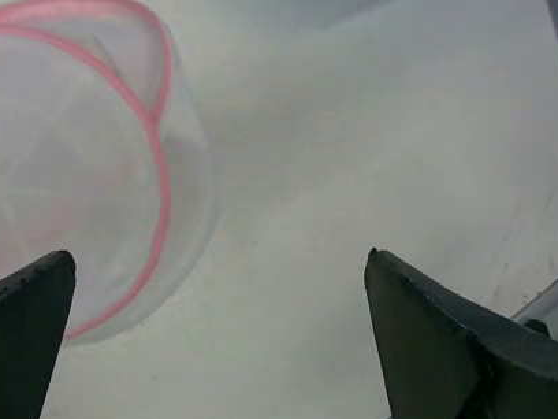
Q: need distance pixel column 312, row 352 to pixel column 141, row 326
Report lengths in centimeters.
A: 13.1 cm
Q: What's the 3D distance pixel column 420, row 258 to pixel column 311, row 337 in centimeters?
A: 11.8 cm
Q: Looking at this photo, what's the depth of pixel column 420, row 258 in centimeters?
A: 44.9 cm
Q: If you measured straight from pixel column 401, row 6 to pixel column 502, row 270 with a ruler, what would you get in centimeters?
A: 25.2 cm
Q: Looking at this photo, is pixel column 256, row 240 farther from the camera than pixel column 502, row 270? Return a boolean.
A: False
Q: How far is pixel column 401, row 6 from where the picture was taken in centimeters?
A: 42.7 cm
